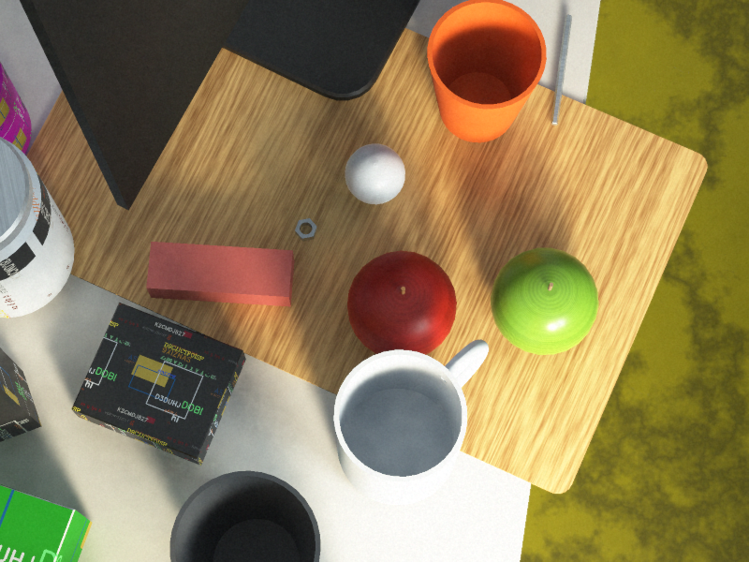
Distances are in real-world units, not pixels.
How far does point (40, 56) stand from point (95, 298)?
6.95 inches

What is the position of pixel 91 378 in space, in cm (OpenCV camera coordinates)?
(-17.9, 6.2, 104.9)

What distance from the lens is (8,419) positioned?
1.021 meters

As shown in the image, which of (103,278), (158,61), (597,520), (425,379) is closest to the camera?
(158,61)

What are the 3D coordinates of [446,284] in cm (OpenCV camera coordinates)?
(4.5, 0.2, 104.0)

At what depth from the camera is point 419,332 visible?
1.028 m

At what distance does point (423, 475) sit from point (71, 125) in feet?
1.176

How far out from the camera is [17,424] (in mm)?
1042

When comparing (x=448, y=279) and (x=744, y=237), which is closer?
(x=448, y=279)

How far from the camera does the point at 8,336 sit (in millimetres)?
1086

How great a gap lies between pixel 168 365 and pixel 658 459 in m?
0.936

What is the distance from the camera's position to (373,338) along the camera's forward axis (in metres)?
1.036

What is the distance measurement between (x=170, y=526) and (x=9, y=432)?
118 millimetres

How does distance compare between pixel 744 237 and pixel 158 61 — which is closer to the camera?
pixel 158 61

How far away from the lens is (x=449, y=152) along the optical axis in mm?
1117

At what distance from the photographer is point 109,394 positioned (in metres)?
1.046

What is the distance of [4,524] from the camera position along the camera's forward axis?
3.239 ft
